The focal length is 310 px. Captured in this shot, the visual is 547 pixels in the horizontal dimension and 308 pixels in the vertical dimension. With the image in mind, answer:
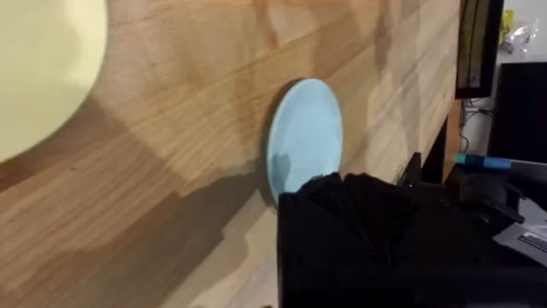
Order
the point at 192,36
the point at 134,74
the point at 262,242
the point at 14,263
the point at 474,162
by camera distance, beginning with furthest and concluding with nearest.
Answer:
the point at 474,162 > the point at 262,242 > the point at 192,36 > the point at 134,74 > the point at 14,263

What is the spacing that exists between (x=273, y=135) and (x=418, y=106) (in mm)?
436

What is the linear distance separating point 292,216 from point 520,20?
242.0 cm

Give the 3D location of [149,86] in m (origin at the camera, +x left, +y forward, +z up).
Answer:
(0.058, 0.148, 0.033)

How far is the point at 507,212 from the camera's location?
0.420m

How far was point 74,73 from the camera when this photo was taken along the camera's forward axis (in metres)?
0.116

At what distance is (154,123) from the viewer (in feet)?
0.500

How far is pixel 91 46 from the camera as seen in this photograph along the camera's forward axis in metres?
0.119

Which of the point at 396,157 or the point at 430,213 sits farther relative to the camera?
the point at 396,157

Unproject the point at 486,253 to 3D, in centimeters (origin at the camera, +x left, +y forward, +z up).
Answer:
(-8.1, 11.7, -3.6)

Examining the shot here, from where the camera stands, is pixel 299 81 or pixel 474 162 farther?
pixel 474 162

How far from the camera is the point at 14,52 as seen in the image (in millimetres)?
103

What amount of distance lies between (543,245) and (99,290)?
1.701ft

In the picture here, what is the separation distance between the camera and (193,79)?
6.60 inches

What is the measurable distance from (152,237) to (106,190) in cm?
3.6

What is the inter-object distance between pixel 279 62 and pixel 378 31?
19.9 centimetres

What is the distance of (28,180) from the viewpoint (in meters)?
0.114

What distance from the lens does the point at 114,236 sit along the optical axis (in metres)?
0.143

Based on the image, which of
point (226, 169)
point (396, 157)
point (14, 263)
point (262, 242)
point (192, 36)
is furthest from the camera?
point (396, 157)

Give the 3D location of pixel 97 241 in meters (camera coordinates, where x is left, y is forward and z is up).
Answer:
(0.076, 0.137, -0.037)

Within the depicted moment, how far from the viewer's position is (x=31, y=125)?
0.107m

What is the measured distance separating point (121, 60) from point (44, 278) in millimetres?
94

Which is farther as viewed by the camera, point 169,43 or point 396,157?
point 396,157
